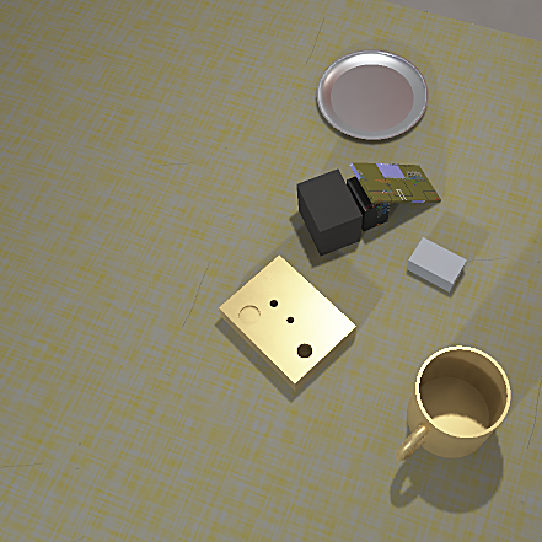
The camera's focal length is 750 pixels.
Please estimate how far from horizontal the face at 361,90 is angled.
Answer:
0 deg
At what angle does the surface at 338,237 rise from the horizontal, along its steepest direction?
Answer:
90 deg
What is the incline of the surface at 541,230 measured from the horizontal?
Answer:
0 deg
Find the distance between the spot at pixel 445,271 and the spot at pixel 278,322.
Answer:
189mm
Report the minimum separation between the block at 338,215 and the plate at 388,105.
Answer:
78mm
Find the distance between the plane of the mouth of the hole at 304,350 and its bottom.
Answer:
23mm
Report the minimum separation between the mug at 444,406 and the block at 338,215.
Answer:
176mm
